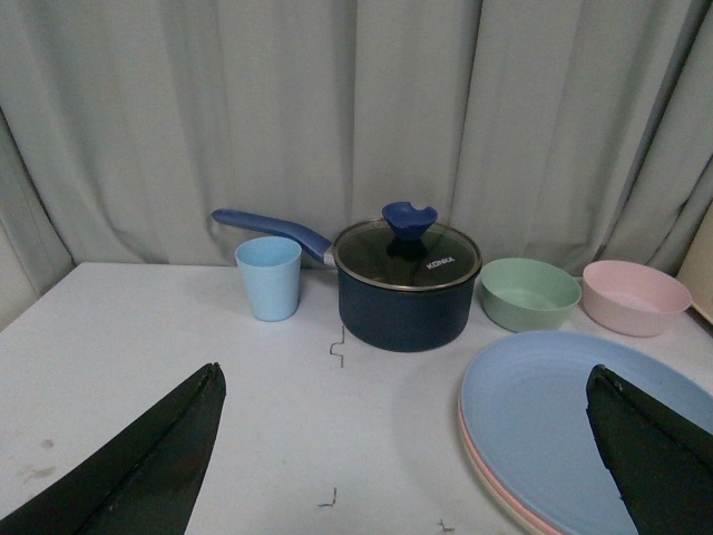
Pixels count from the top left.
the spot at pixel [90, 194] distance from lens:
57 cm.
camera-to-spot at pixel [539, 146] distance:
52 cm.
the spot at pixel [507, 322] ↔ the spot at pixel [90, 194] distance:
55 cm.
straight-line distance the spot at pixel [539, 146] to the spot at pixel [534, 84]:
7 cm.
the spot at pixel [482, 404] z distance from camera:
41 cm.
depth reading for the spot at pixel [106, 347]:
50 cm.
d(the spot at pixel [106, 347], the spot at pixel [482, 404]):
41 cm.
the spot at pixel [534, 84] z-depth:
48 cm.
